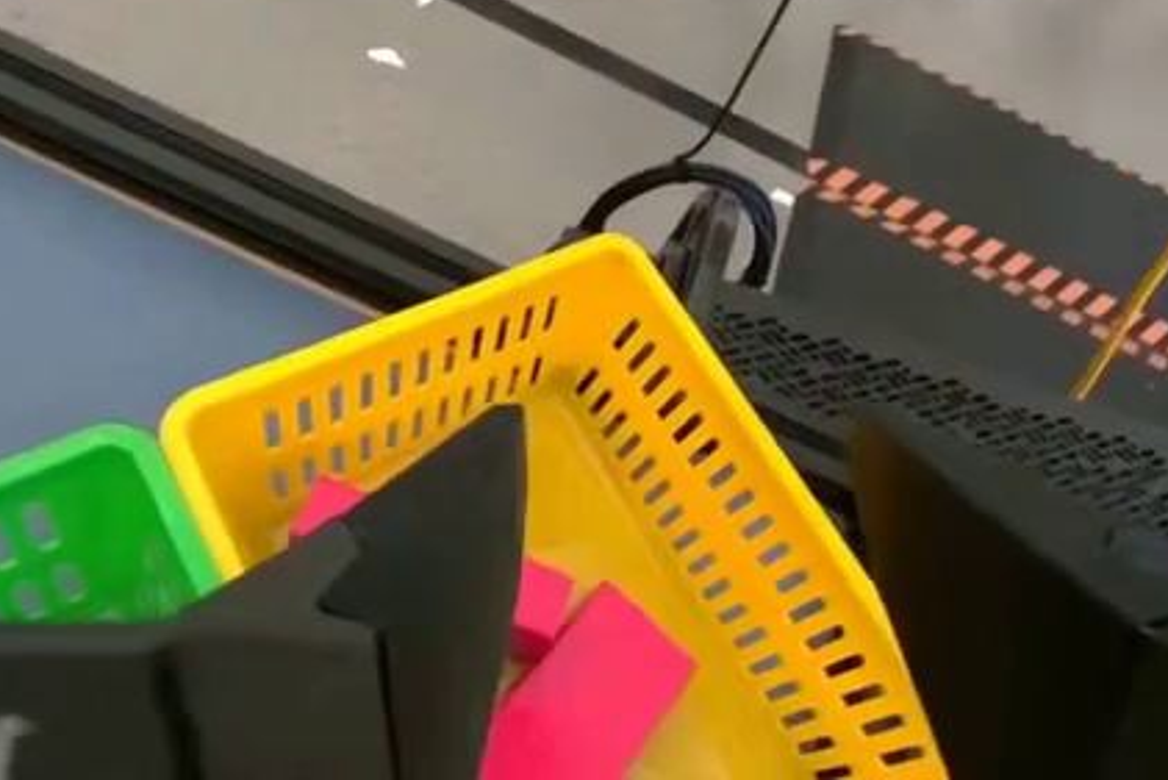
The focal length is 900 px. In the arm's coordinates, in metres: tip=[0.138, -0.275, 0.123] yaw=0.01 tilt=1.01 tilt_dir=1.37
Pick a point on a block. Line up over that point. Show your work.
Block: pixel (578, 720)
Where the gripper would land: (478, 669)
Gap right in the picture ≈ 0.019 m
Gap up in the picture ≈ -0.012 m
Picture right, in the arm's axes = (cos(yaw), sin(yaw)) = (cos(0.01), sin(0.01)) = (1.000, 0.010)
Picture up, in the arm's axes = (-sin(yaw), cos(yaw)) = (-0.010, 1.000)
Move = gap right · picture right + gap up · picture up = 0.019 · (1.000, 0.010) + (-0.012) · (-0.010, 1.000) = (0.019, -0.012) m
New position = tip + move = (0.138, -0.275) + (0.019, -0.012) = (0.157, -0.287) m
Length of the move = √(0.019² + (-0.012)²) = 0.022 m
Lined up before moving (within 0.02 m)? 0.022 ≥ 0.02, so no
